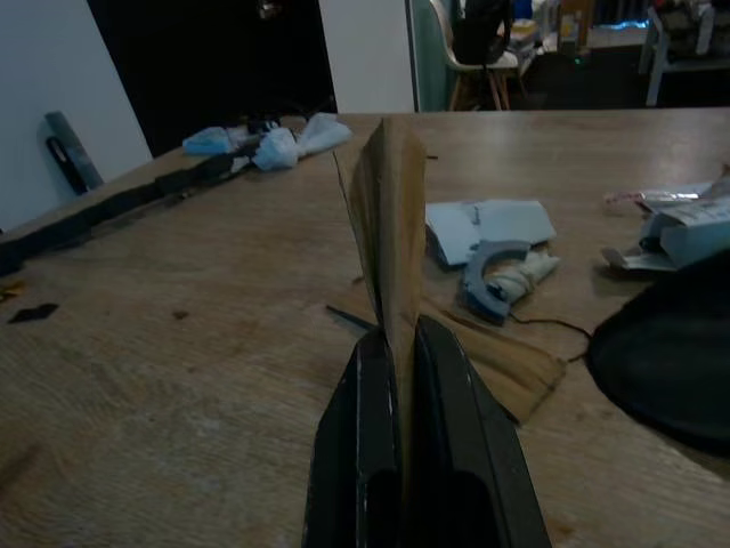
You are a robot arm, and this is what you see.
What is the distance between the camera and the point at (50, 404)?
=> I'd say 10.2 inches.
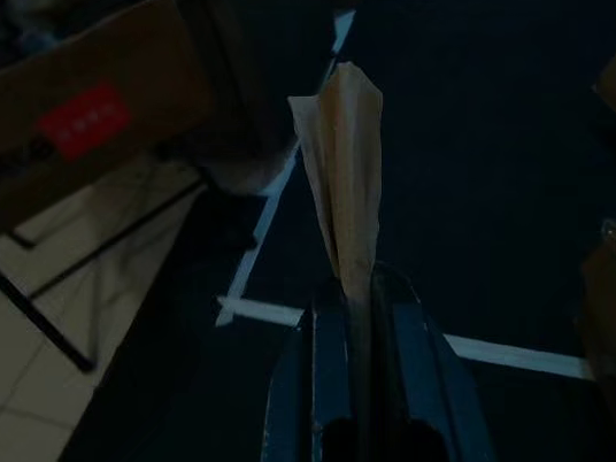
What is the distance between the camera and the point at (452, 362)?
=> I'd say 2.9 inches.
